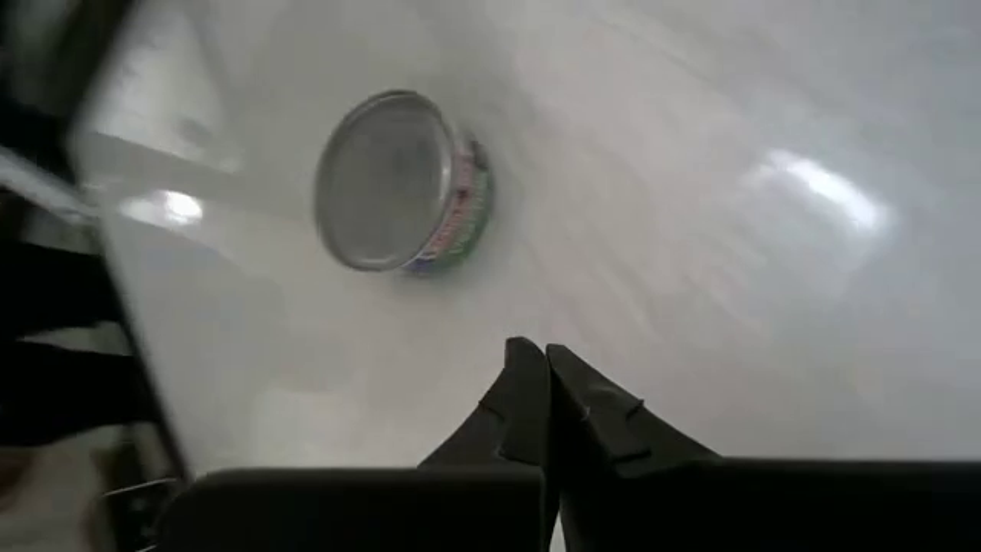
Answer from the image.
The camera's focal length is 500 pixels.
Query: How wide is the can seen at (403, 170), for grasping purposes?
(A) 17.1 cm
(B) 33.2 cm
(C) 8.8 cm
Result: (C) 8.8 cm
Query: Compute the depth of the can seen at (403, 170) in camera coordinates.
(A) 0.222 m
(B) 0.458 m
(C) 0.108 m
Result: (A) 0.222 m
